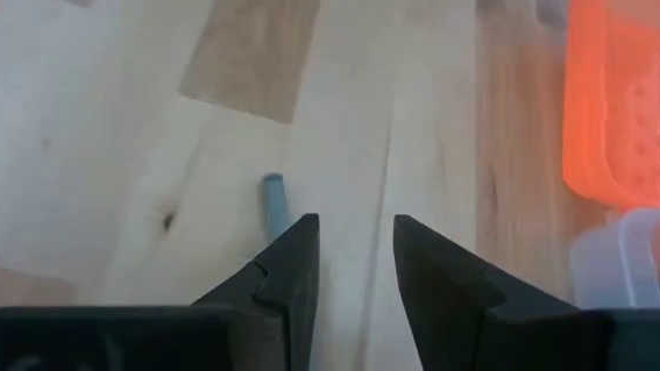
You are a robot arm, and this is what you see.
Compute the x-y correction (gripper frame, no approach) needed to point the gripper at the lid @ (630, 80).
16.3 cm right, 2.5 cm up
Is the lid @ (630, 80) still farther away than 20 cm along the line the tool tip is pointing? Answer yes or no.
No
